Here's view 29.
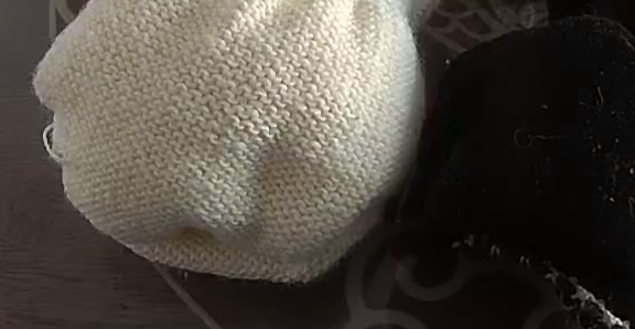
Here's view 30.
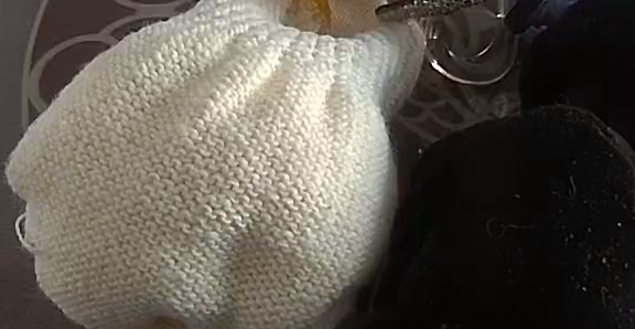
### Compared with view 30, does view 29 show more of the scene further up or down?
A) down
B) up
A

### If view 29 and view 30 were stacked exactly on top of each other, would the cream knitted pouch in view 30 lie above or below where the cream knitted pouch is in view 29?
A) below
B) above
A

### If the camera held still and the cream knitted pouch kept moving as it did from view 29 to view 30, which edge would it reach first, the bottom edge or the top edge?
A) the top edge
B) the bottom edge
B

